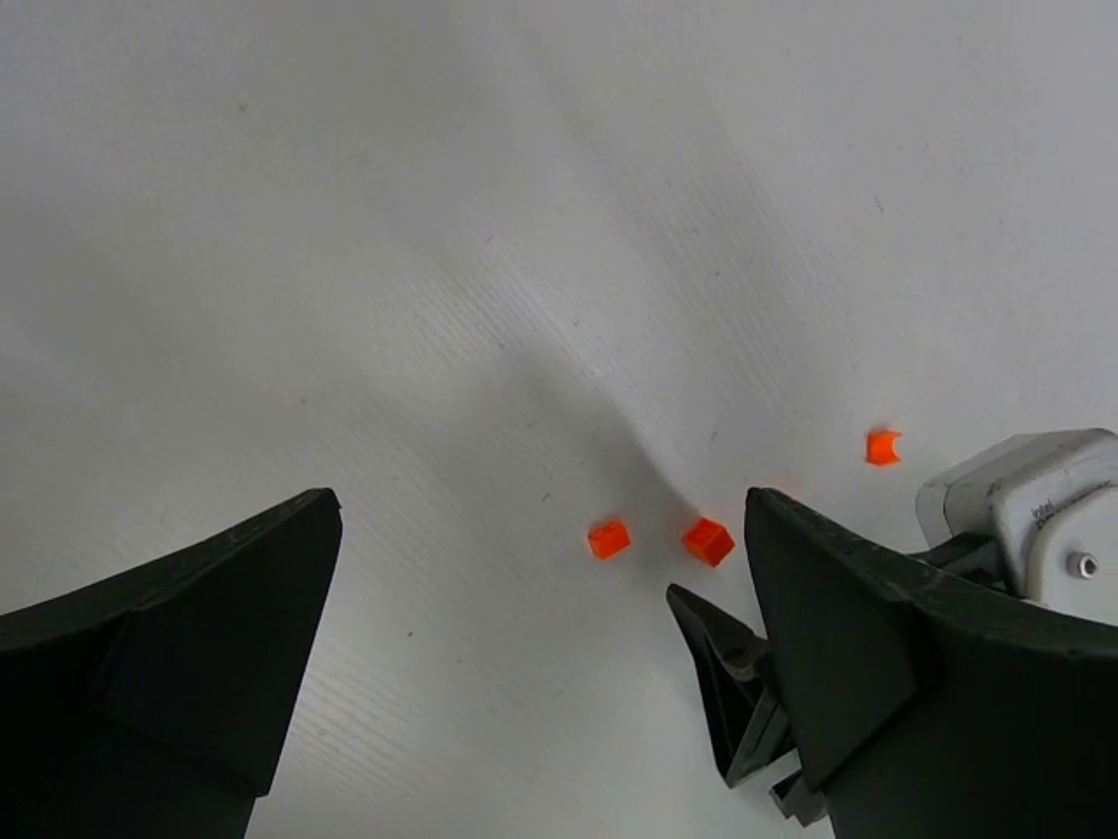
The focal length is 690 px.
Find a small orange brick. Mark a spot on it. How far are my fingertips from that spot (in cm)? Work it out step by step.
Where the fingertips would meet: at (537, 504), depth ≈ 14.9 cm
Small orange brick: at (708, 540), depth ≈ 31.3 cm
Ahead = object depth - fingertip depth = 31.3 - 14.9 = 16.4 cm
Right of the fingertips ≈ 7.2 cm
Down from the fingertips ≈ 3.5 cm
Total distance = √(ahead² + right² + down²) = √(16.4² + 7.2² + 3.5²) = 18.2 cm
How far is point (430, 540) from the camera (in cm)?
26.9
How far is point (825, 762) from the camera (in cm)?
10.6
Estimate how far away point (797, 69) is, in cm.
30.9
